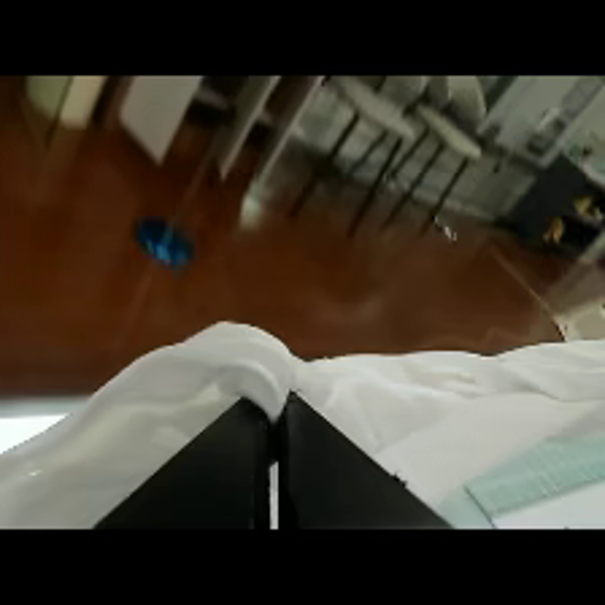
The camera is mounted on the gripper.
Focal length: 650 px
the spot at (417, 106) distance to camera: 3.06 m
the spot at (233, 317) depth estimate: 2.26 m
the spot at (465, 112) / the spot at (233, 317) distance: 1.84 m
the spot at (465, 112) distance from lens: 3.31 m
